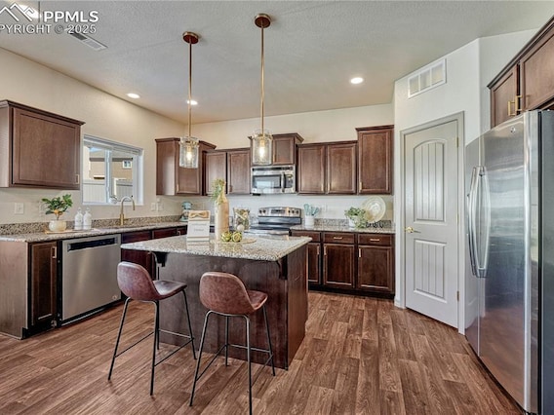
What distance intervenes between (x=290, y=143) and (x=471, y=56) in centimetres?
261

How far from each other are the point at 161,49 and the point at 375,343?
3.66 m

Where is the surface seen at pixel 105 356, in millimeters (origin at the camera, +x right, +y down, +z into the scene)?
(-1460, 1274, 2413)

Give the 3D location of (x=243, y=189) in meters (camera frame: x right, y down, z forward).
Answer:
(-0.60, -0.33, 4.98)

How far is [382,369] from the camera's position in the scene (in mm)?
2132

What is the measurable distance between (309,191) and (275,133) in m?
1.33

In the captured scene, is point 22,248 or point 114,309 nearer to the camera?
point 22,248

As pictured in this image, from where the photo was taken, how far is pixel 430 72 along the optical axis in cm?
307

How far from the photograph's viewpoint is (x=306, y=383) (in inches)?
78.5

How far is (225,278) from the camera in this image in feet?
5.76

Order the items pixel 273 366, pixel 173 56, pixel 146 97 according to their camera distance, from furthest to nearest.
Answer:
pixel 146 97 → pixel 173 56 → pixel 273 366

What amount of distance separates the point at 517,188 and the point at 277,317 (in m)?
1.88

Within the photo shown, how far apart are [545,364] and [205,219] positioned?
253 centimetres

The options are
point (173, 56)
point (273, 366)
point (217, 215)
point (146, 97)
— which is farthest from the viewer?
point (146, 97)

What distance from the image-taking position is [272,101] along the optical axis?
4.39 m

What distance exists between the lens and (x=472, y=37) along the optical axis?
2.57 meters

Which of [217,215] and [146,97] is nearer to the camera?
[217,215]

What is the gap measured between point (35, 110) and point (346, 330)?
4017 mm

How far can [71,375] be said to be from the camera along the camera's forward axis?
214 cm

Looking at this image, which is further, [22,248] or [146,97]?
[146,97]

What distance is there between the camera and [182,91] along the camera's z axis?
158 inches

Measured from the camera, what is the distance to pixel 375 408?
5.66 feet

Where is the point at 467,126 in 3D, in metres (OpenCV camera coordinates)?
(1.92, -0.82, 2.66)
